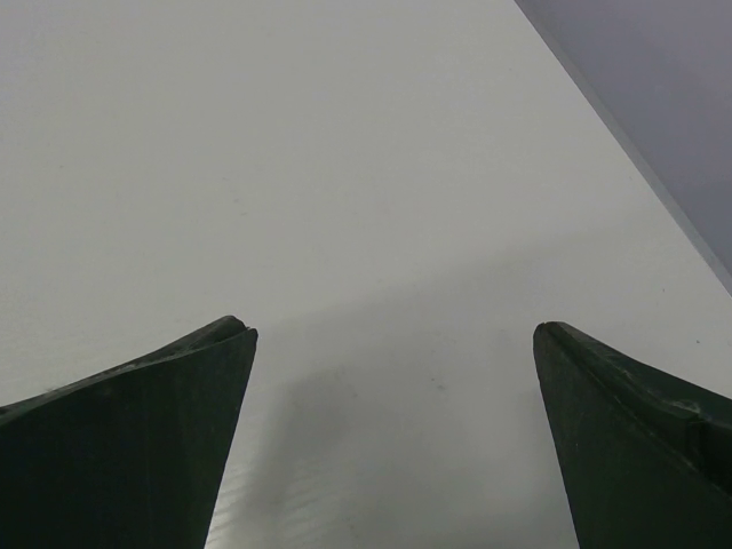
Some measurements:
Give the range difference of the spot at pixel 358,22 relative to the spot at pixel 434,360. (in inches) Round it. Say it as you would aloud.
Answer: Five inches.
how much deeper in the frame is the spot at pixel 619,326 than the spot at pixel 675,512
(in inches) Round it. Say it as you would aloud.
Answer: Six inches.
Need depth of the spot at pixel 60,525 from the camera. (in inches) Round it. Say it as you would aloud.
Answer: Three inches.
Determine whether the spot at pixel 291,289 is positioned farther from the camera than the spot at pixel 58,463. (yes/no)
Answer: Yes.
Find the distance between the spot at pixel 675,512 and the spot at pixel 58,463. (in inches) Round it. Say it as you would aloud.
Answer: Four inches.
